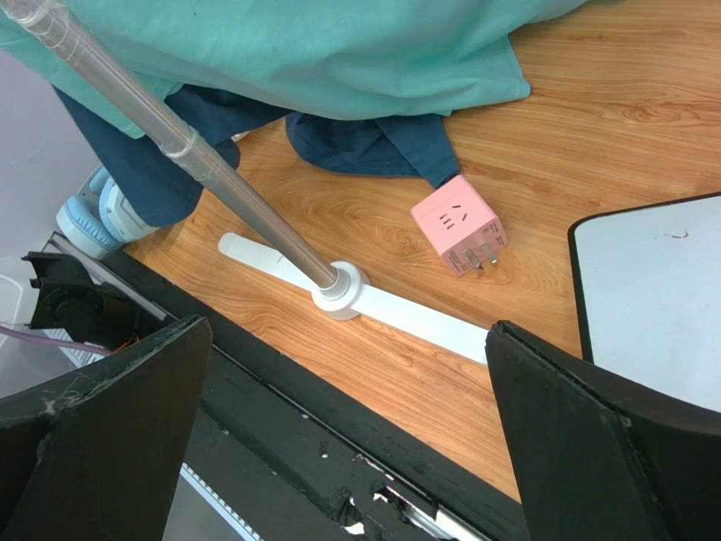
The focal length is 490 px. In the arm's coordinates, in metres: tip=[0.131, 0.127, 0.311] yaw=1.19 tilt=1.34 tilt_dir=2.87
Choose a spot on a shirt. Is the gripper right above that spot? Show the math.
Shirt: pixel (324, 45)
Where the gripper would land: (505, 428)
Error right in the image ≈ -0.080 m
Error up in the image ≈ 0.291 m
Image right, in the arm's axes = (cos(yaw), sin(yaw)) = (cos(1.19), sin(1.19)) = (0.372, 0.928)
Image up, in the arm's axes = (-sin(yaw), cos(yaw)) = (-0.928, 0.372)
Move = error right × image right + error up × image up = -0.080 × (0.372, 0.928) + 0.291 × (-0.928, 0.372) = (-0.300, 0.034) m
New position = tip + move = (0.131, 0.127) + (-0.300, 0.034) = (-0.169, 0.161) m
Length of the move = √((-0.300)² + 0.034²) = 0.302 m
Lined up (within 0.02 m)? 0.302 ≥ 0.02, so no
